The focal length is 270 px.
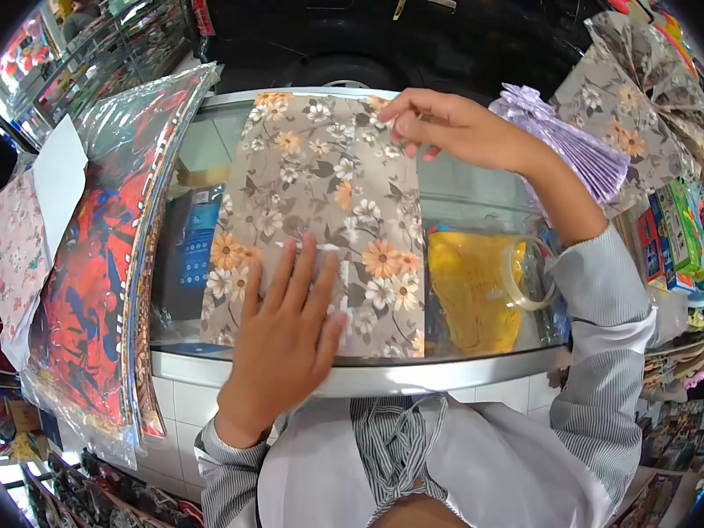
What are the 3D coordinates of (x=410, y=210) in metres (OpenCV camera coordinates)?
(0.060, -0.055, 0.270)

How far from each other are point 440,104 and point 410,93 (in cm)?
3.0

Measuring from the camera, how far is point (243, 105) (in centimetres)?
31.1

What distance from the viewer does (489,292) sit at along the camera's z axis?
43.0cm

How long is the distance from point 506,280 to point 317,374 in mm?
220

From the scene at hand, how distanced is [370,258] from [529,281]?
399mm

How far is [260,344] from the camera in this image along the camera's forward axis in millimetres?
199

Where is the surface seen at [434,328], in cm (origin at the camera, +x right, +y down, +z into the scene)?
(13.0, 10.2, 40.7)

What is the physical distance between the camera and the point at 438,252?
17.57 inches

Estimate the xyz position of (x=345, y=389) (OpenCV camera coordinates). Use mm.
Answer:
(-6, 113, 227)

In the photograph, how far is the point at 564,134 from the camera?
0.693 feet

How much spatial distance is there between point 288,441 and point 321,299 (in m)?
0.147

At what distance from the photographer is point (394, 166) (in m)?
0.282

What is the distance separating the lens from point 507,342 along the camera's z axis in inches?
15.21

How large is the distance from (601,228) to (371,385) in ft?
0.804

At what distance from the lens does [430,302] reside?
431 mm

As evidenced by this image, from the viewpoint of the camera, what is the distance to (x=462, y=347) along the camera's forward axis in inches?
15.05
